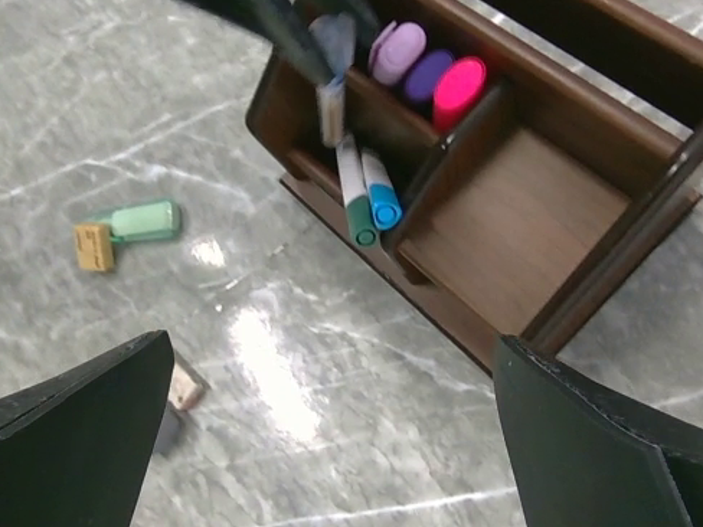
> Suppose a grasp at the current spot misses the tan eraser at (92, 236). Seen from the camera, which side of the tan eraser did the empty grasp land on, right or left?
Right
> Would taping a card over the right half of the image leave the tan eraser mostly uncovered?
Yes
